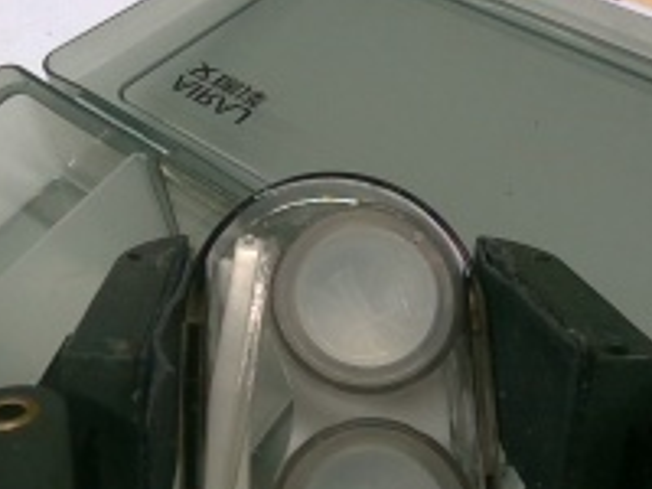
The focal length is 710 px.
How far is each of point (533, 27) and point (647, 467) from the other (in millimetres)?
182

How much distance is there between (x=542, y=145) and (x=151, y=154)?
0.355 ft

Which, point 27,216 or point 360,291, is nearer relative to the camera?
point 360,291

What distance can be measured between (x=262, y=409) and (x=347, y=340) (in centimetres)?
1.3

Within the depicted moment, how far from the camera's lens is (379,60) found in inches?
8.53

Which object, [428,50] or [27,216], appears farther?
[428,50]

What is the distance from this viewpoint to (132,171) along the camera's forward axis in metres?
0.149

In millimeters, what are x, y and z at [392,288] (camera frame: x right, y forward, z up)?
(8, 86, -5)

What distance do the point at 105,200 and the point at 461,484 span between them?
97mm

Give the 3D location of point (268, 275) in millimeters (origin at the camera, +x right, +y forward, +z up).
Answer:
(-7, 86, -4)

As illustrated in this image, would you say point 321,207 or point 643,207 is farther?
point 643,207

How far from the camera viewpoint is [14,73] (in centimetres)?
16.5

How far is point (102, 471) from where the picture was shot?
0.214ft

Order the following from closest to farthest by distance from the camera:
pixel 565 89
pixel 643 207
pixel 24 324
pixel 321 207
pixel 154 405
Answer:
pixel 154 405 < pixel 321 207 < pixel 24 324 < pixel 643 207 < pixel 565 89

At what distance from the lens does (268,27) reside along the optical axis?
0.723 ft

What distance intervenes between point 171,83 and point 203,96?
1.0 centimetres

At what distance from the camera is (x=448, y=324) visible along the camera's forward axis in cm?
8.6

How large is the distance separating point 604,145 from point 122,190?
131 mm

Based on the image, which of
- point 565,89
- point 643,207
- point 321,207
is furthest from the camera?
point 565,89

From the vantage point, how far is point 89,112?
0.162m

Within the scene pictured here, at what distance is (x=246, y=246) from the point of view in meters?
0.087

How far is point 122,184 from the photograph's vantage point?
0.486ft

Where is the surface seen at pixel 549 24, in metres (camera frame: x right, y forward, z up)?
(0.069, 0.226, 0.068)
